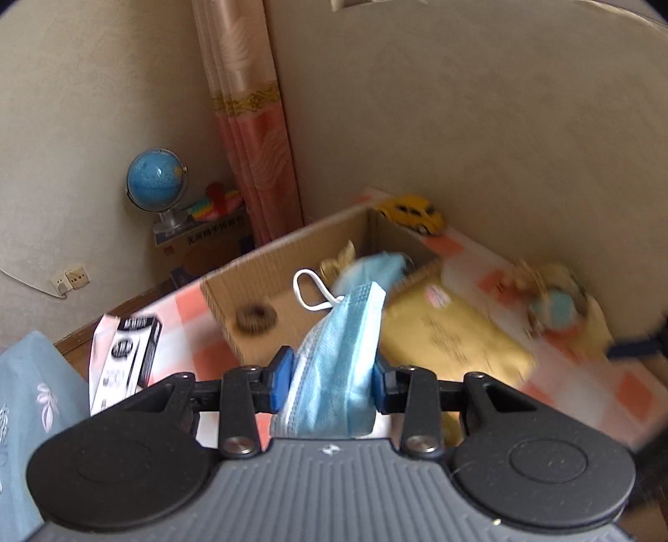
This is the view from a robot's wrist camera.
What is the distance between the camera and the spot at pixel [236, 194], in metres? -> Approx. 1.038 m
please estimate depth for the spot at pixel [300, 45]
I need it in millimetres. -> Approx. 550 mm
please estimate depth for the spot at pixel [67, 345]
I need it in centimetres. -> Approx. 101.0 cm
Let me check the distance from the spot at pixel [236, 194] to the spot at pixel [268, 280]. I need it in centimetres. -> Approx. 78.7 cm
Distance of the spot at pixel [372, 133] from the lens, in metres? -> Approx. 0.522 m
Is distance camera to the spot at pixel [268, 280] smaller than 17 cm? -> No
